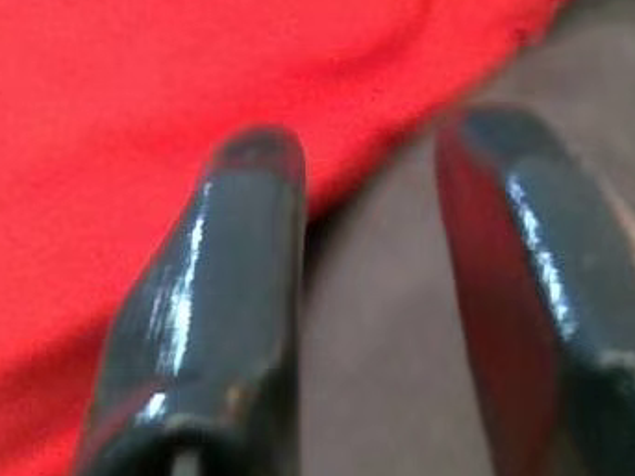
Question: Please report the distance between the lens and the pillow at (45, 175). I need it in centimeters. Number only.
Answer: 35.4

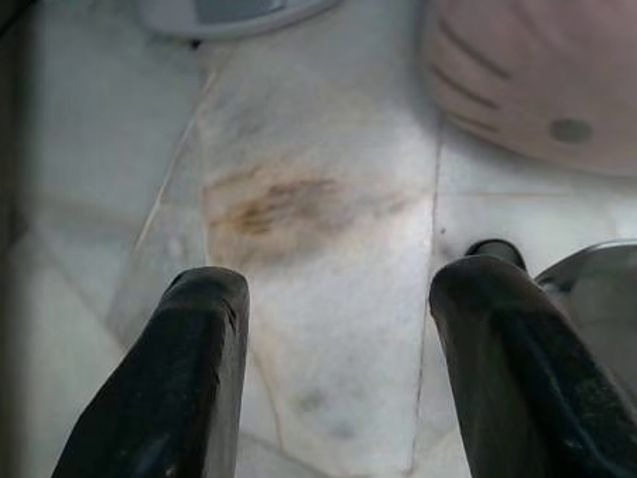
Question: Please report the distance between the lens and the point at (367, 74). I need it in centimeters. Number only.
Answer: 62.1

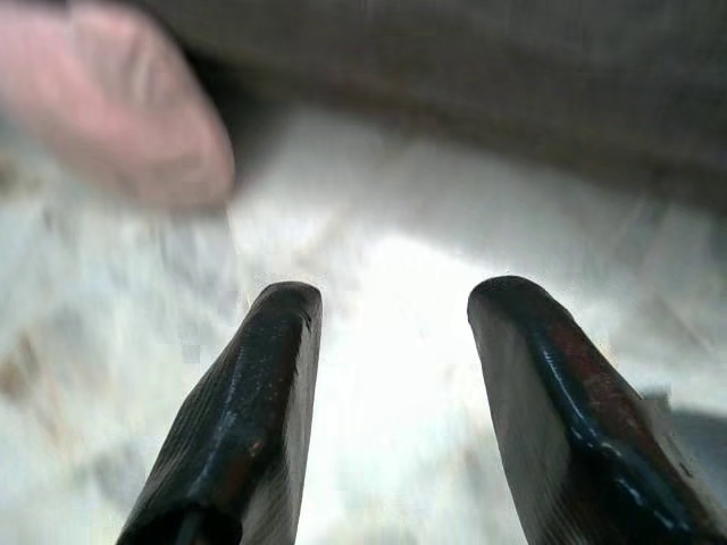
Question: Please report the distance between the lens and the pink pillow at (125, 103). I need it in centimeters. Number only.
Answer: 56.1

